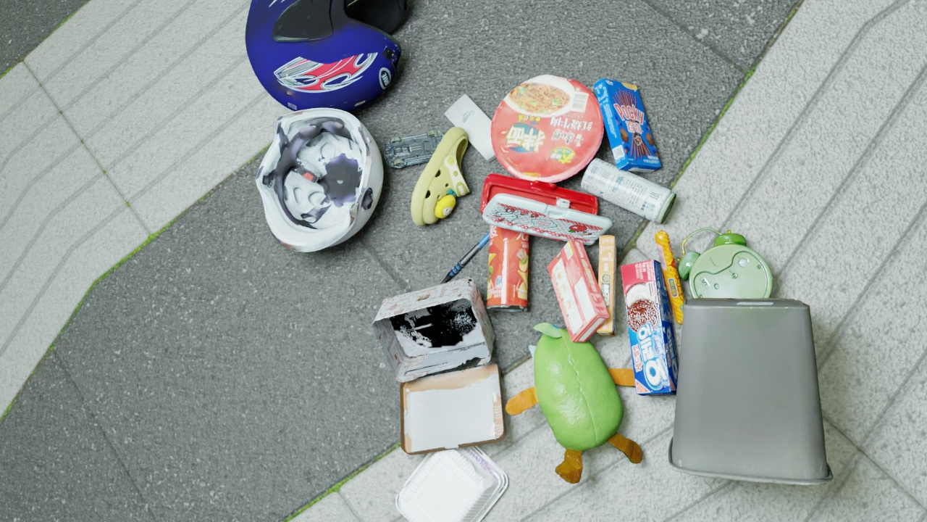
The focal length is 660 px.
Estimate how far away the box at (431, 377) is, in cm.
110.0
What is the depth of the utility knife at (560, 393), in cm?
108.6
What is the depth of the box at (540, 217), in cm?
106.3
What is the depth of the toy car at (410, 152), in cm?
123.9
